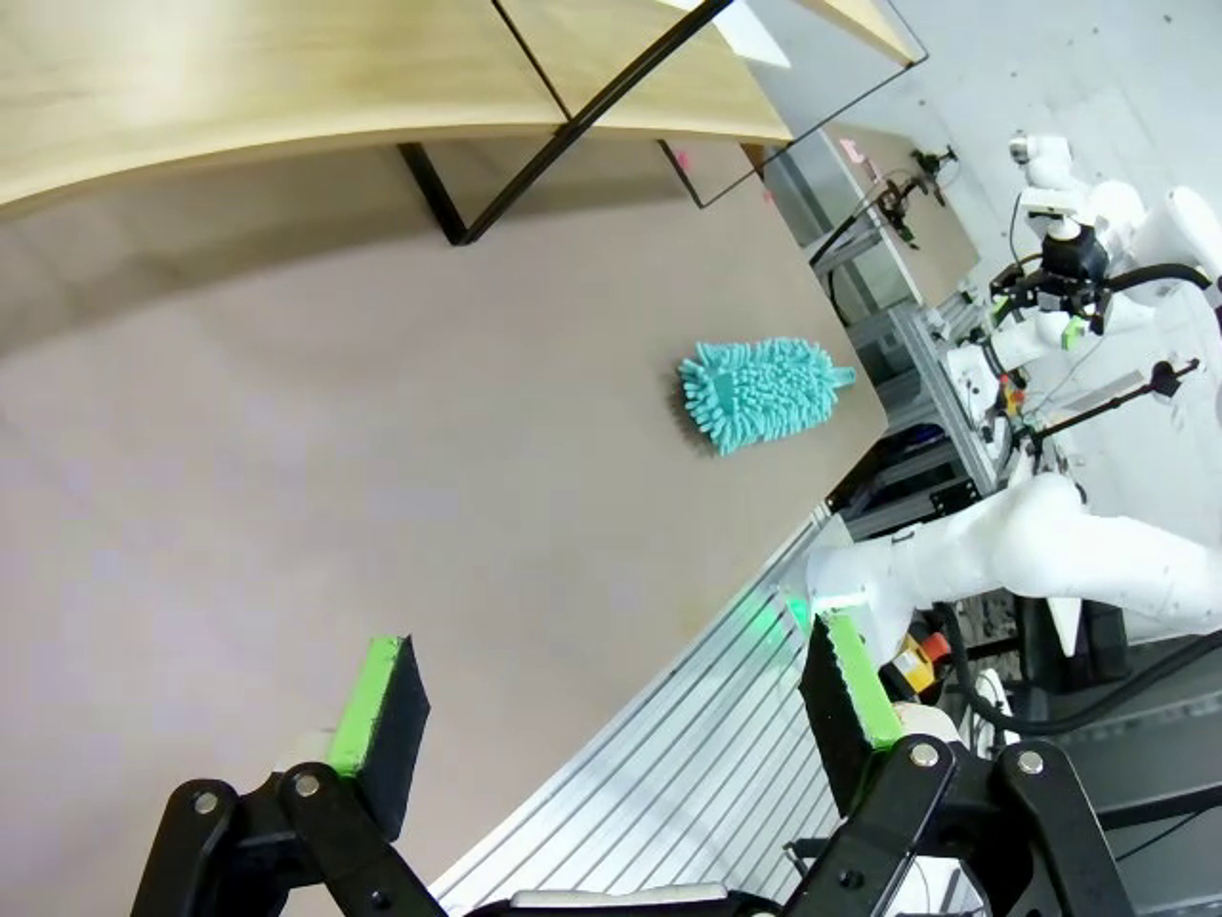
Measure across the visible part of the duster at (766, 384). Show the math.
Physical size ≈ 10.9 cm
Edges: (754, 342), (782, 435)
Size in the image = √((782 − 754)² + (435 − 342)²) = 97 px
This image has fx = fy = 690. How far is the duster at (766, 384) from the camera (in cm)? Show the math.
Distance = focal length × physical size / size in the image = 690 × 10.9 / 97 = 77.5 cm
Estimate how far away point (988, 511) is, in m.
0.821
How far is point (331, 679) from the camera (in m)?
0.388
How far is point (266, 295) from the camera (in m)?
0.433
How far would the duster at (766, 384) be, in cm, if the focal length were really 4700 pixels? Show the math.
Distance = focal length × physical size / size in the image = 4700 × 10.9 / 97 = 528.1 cm
